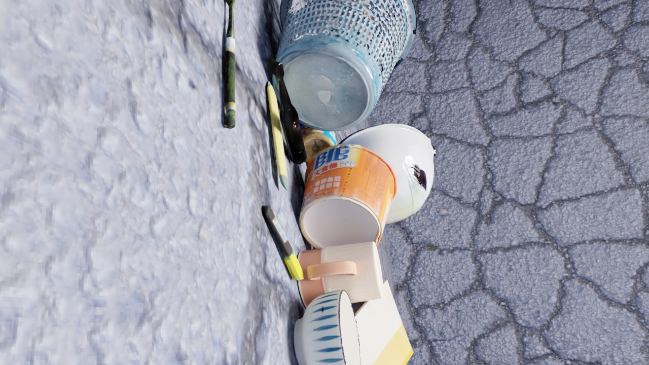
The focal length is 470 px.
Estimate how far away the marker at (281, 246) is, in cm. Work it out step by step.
Edges: (264, 205), (299, 280)
True size across the view ≈ 9.9 cm
Apparent size = √((299 − 264)² + (280 − 205)²) = 83 px
Distance from the camera = focal length × true size ÷ apparent size = 470 × 9.9 ÷ 83 = 56.1 cm
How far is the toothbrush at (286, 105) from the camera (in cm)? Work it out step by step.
Edges: (277, 61), (298, 164)
True size across the view ≈ 13.4 cm
Apparent size = √((298 − 277)² + (164 − 61)²) = 105 px
Distance from the camera = focal length × true size ÷ apparent size = 470 × 13.4 ÷ 105 = 60.0 cm
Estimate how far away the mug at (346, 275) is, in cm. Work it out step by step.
Edges: (298, 281), (383, 281)
True size across the view ≈ 11.6 cm
Apparent size = 383 − 298 = 85 px
Distance from the camera = focal length × true size ÷ apparent size = 470 × 11.6 ÷ 85 = 64.1 cm
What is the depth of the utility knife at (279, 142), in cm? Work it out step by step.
Edges: (269, 81), (284, 188)
True size across the view ≈ 14.3 cm
Apparent size = √((284 − 269)² + (188 − 81)²) = 108 px
Distance from the camera = focal length × true size ÷ apparent size = 470 × 14.3 ÷ 108 = 62.2 cm
